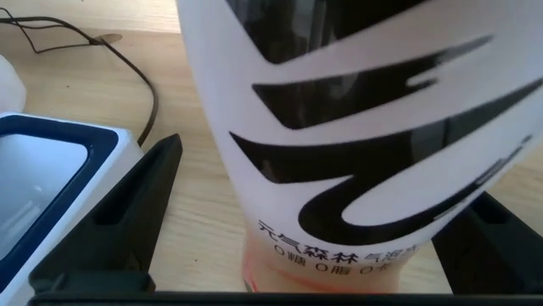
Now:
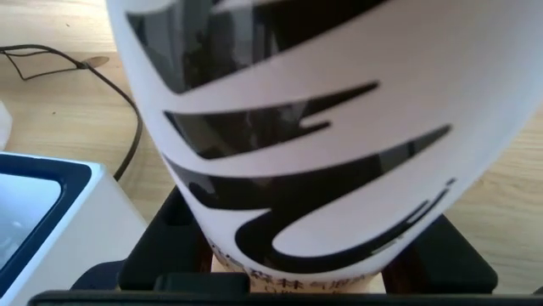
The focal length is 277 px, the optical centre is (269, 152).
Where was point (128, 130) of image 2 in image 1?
[143, 106]
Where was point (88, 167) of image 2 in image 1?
[115, 133]
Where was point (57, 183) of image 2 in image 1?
[83, 146]
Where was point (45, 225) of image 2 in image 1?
[73, 186]
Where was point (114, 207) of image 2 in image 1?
hidden
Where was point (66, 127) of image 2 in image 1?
[80, 101]
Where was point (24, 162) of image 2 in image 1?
[49, 125]
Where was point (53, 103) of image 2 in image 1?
[66, 77]
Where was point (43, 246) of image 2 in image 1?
[72, 207]
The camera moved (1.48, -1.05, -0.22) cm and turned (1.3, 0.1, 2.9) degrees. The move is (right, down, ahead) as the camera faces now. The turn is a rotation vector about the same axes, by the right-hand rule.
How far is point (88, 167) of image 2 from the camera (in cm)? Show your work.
Match in image 1: (115, 133)
Lens distortion: small
With the camera's turn undone = (115, 133) rotated by (-1.3, -0.1, -2.9) degrees = (114, 147)
Disparity in x = 114 - 88 = 26 px
Pixels from centre = 114 - 269 = -155 px
Depth = (focal length × move right - pixels from centre × move ahead) / disparity = (277 × 1.48 - (-155) × (-0.22)) / 26 = (409.96 - 34.1) / 26 = 375.86 / 26 = 14.5 cm
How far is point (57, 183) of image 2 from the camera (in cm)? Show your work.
Match in image 1: (83, 146)
Lens distortion: small
With the camera's turn undone = (83, 146) rotated by (-1.3, -0.1, -2.9) degrees = (82, 162)
Disparity in x = 82 - 57 = 25 px
Pixels from centre = 82 - 269 = -187 px
Depth = (focal length × move right - pixels from centre × move ahead) / disparity = (277 × 1.48 - (-187) × (-0.22)) / 25 = (409.96 - 41.14) / 25 = 368.82 / 25 = 14.8 cm
